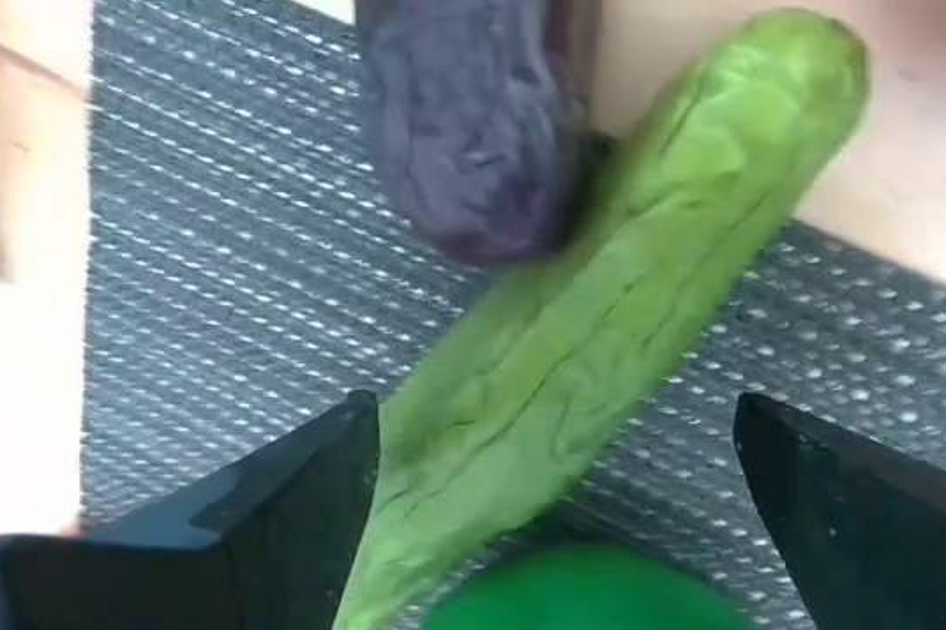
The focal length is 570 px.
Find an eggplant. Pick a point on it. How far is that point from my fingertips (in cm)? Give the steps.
Where the fingertips would meet: at (568, 413), depth ≈ 10.9 cm
Eggplant: at (479, 59), depth ≈ 8.3 cm
Forward = object depth - fingertip depth = 8.3 - 10.9 = -2.6 cm
Right of the fingertips ≈ -1.5 cm
Down from the fingertips ≈ -5.6 cm
Straight-line distance = √(forward² + right² + down²) = √((-2.6)² + (-1.5)² + (-5.6)²) = 6.4 cm
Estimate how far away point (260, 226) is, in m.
0.142
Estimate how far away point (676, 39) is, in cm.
10.5
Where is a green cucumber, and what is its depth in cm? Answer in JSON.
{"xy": [507, 410], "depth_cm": 10.3}
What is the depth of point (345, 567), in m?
0.088
